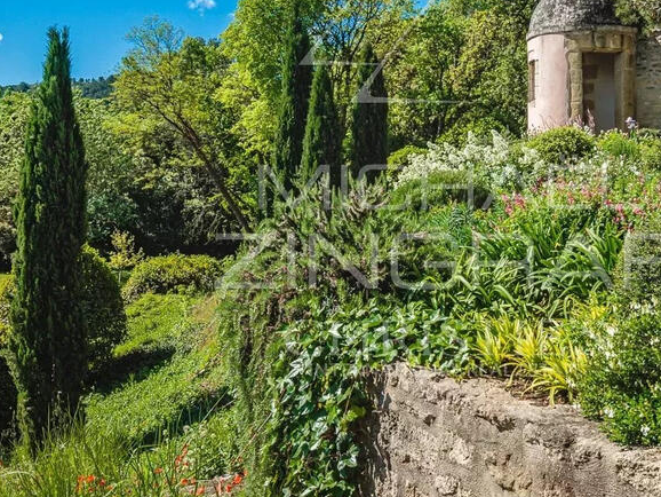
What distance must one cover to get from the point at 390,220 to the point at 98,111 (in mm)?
25273

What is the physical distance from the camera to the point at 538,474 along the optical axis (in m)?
3.19

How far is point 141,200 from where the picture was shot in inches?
960

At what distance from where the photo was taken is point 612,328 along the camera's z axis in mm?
3278

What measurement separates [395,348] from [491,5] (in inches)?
743

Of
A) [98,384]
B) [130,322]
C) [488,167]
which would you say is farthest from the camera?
[130,322]

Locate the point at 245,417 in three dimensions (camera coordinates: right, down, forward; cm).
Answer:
(-49, 100, 471)

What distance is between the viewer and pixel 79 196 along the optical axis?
33.4 feet

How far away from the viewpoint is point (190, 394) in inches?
357

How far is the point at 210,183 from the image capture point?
24.1m

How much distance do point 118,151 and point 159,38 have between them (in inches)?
177

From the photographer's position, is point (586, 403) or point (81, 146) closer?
point (586, 403)

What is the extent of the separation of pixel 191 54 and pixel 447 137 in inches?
516

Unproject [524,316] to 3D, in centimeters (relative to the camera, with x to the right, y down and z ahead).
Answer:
(112, 39, 412)

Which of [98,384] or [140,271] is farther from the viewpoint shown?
[140,271]

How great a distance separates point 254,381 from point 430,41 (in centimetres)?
1730

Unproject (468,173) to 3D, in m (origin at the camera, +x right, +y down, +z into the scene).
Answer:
(1.47, -0.80, 7.49)

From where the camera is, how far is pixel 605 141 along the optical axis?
9282mm

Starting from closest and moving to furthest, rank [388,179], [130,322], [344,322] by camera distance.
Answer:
[344,322]
[388,179]
[130,322]

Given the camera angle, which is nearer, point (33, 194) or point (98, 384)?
point (33, 194)

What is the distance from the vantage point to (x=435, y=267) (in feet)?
15.3

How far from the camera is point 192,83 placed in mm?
25333

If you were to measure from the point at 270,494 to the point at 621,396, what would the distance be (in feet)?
7.50
